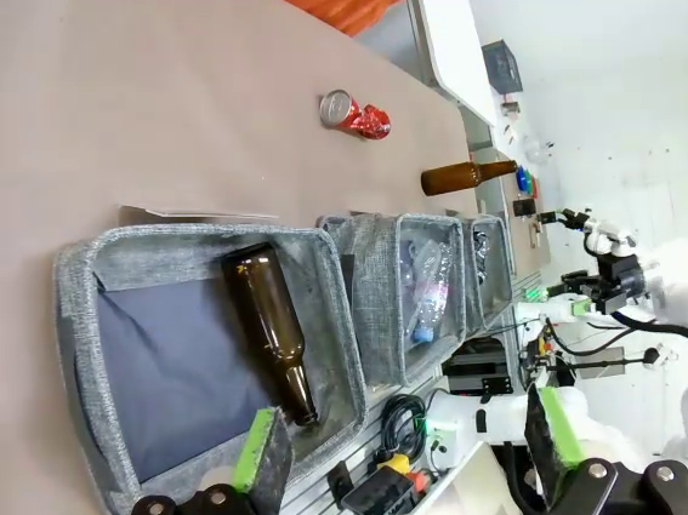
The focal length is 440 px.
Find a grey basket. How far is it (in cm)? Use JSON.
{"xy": [365, 238], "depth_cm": 52.5}
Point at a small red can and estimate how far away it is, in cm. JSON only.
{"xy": [341, 113], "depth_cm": 57.0}
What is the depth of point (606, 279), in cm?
74.6
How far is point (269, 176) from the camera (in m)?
0.490
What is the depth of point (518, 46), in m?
3.045
